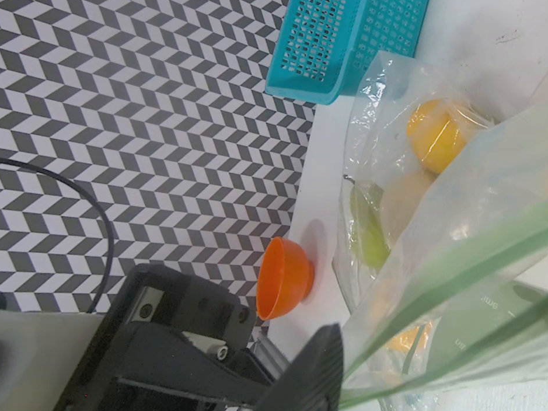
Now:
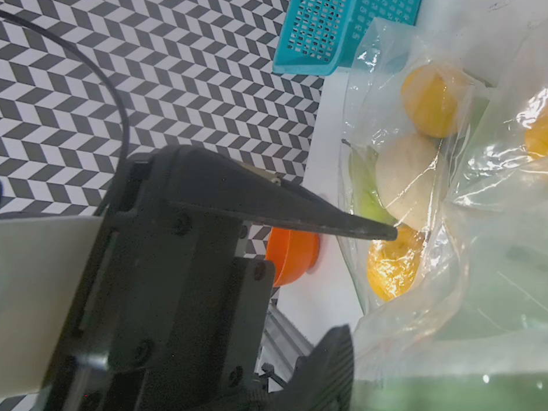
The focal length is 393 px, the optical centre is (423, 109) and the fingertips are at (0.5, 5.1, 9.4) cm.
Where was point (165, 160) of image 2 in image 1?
[161, 271]
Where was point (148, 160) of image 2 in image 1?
[147, 270]
